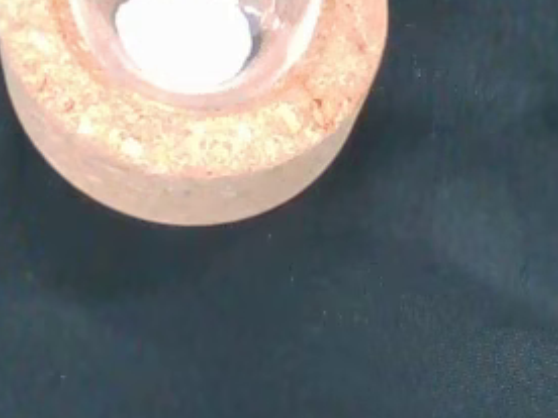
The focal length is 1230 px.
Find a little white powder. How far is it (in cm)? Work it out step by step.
Location: (184, 33)
Endpoints: (133, 59), (242, 12)
Span in the image = sqrt((242 - 133)^2 + (59 - 12)^2) = 119 px
Actual span: about 2.3 cm
Depth = focal length * actual span / span in the image = 1230 * 2.3 / 119 = 23.8 cm
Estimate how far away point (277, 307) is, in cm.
26.0
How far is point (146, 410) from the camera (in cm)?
24.9
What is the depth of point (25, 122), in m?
0.256
